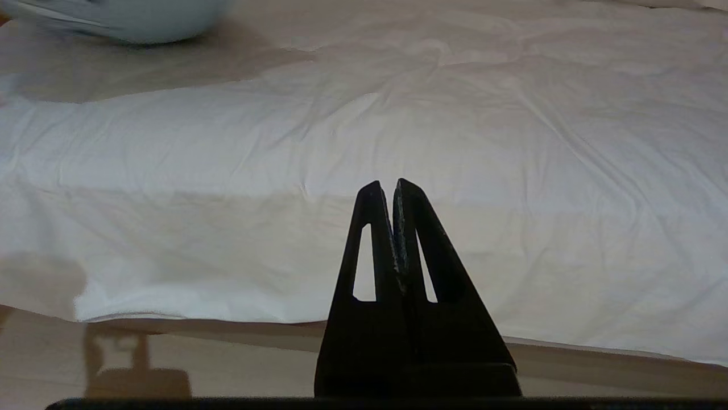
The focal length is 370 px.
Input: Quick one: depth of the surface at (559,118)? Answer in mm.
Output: Approximately 435mm.
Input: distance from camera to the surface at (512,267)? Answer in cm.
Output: It's roughly 41cm from the lens.
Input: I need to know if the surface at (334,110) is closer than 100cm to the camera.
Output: yep
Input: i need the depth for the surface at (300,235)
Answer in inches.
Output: Roughly 16in.
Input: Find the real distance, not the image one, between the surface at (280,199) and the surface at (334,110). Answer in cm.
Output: Straight line: 13cm.
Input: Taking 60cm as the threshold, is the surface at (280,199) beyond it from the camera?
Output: nope
